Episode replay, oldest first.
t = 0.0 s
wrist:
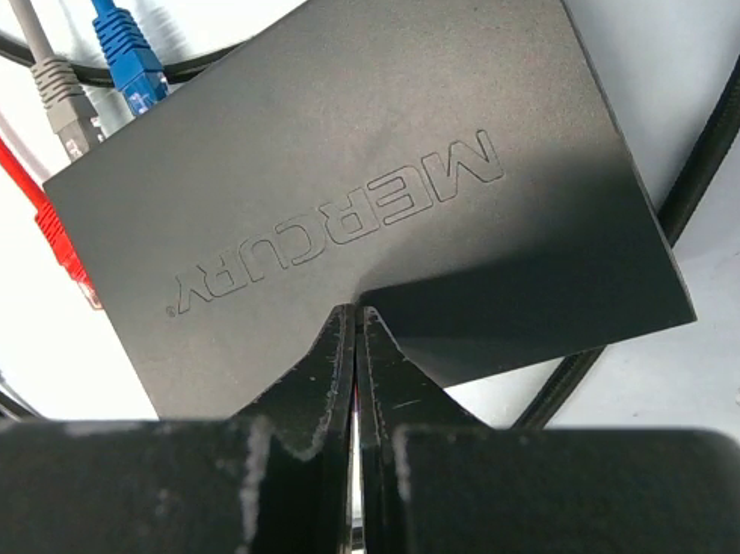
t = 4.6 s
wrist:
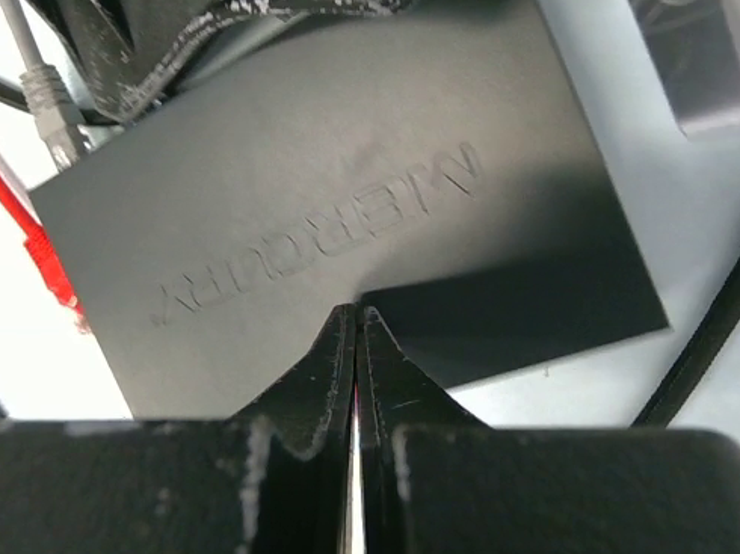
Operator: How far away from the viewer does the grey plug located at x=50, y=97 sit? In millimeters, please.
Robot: 201
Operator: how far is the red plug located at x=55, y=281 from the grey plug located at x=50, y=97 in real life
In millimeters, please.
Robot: 66
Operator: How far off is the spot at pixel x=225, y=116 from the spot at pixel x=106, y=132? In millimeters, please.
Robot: 72
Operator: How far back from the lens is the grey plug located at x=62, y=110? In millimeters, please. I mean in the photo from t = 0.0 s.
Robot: 189
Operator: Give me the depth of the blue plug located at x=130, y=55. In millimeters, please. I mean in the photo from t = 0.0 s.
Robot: 172
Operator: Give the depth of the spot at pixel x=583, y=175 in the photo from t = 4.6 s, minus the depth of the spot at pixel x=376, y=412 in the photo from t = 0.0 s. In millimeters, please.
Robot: 49
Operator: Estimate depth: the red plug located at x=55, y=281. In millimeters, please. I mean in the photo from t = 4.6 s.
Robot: 216
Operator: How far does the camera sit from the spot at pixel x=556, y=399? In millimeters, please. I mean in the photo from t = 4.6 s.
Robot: 174
